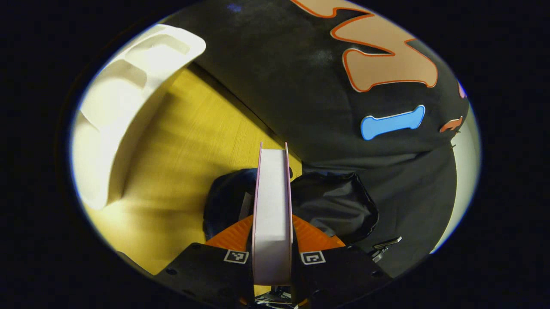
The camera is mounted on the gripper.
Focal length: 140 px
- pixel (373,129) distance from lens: 369 millimeters
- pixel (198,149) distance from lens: 267 millimeters
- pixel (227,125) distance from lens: 353 millimeters
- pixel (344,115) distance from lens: 329 millimeters
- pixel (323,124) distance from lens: 380 millimeters
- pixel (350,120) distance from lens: 345 millimeters
